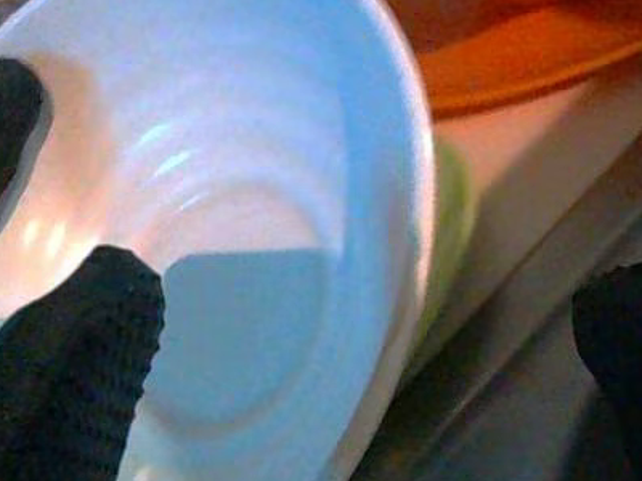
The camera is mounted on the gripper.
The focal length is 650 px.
1. Compute the norm of the vector from the surface at <132, 401> to the surface at <87, 340>. Use a full sentence.
The surface at <132, 401> and the surface at <87, 340> are 1.8cm apart.
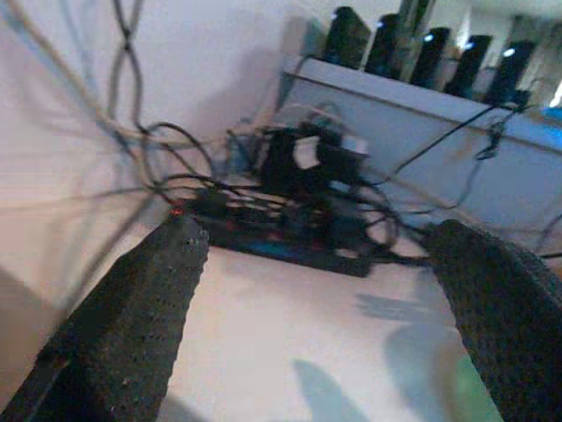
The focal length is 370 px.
2. Compute the norm of the vector from the surface at <510, 53> to the surface at <78, 60>. Use a full sentence.
The surface at <510, 53> and the surface at <78, 60> are 62.0cm apart.
